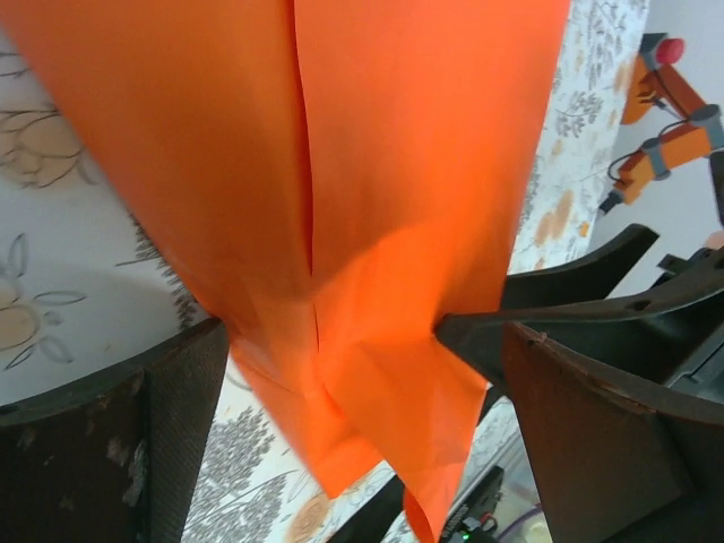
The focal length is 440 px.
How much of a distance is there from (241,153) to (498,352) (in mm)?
130

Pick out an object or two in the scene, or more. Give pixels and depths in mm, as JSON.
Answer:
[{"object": "orange paper", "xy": [396, 171], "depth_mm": 160}]

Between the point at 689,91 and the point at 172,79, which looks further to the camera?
the point at 689,91

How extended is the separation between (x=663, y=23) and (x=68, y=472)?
613 millimetres

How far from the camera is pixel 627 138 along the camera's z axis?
0.51 metres

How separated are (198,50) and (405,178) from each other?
8.2 cm

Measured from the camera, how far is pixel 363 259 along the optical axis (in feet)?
0.52

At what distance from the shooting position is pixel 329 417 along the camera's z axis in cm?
18.2

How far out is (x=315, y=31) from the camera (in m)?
0.13

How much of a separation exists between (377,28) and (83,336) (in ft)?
0.42

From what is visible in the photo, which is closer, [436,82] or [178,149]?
[178,149]

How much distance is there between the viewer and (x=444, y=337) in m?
0.20

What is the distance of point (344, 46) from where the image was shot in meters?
0.14

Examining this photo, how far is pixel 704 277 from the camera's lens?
16.1 centimetres

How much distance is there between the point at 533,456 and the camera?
11.8 centimetres

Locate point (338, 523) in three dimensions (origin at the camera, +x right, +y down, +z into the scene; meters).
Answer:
(-0.011, 0.147, 0.258)

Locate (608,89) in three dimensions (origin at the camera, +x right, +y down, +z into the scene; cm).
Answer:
(22.4, -16.3, 39.3)
